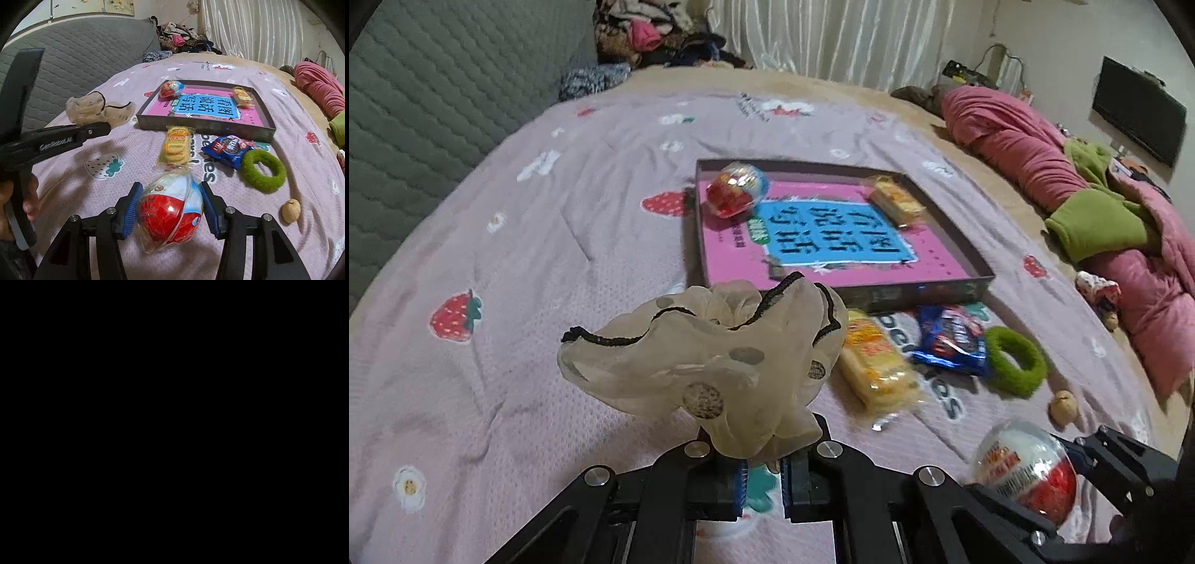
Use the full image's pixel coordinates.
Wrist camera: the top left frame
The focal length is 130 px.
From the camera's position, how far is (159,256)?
108mm

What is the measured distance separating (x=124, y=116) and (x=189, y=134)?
114mm

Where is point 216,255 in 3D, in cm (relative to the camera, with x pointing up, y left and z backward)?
(-11.1, -4.8, -10.1)

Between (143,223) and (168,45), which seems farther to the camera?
(168,45)

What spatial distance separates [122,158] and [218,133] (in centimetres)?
18.7

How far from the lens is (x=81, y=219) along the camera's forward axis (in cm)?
6.2

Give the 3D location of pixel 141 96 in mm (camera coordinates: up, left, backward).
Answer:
(179, 100, -401)

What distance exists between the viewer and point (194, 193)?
0.090 m

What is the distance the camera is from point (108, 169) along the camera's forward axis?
20.6cm

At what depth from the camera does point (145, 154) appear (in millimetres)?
228

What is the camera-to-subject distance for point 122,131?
281 millimetres

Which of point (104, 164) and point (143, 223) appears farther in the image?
point (104, 164)

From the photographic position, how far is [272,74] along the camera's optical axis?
0.582 m

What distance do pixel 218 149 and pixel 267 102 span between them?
306 mm

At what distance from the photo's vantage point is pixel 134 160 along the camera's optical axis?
0.719ft

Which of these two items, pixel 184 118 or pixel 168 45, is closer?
pixel 184 118

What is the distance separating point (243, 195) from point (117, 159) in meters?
0.208
